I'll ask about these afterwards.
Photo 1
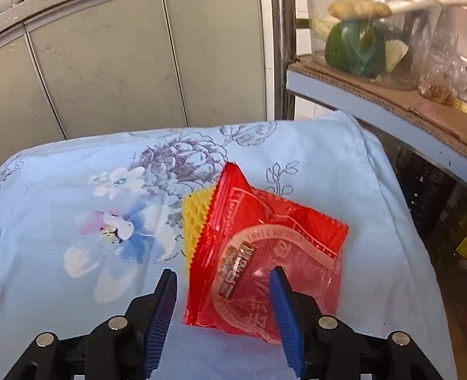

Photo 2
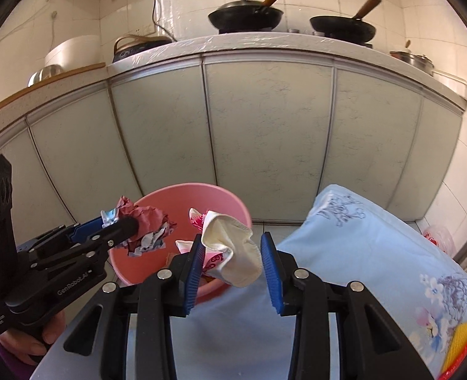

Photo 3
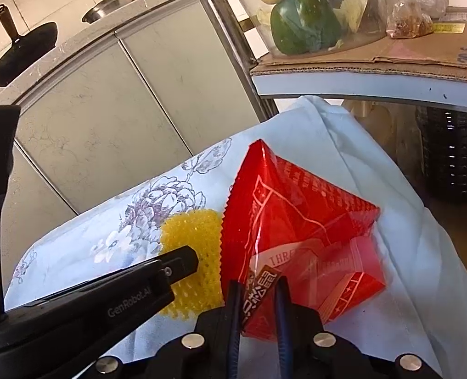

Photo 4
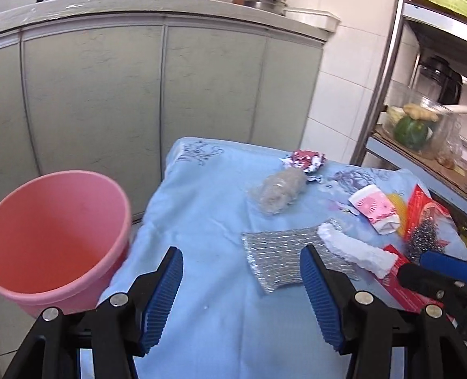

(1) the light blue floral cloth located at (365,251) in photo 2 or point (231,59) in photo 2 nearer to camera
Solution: the light blue floral cloth located at (365,251) in photo 2
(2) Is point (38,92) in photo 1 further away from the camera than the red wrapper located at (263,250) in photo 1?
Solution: yes
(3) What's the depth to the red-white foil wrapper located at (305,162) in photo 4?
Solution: ~38.4 cm
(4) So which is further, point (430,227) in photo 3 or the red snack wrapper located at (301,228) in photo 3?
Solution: point (430,227) in photo 3
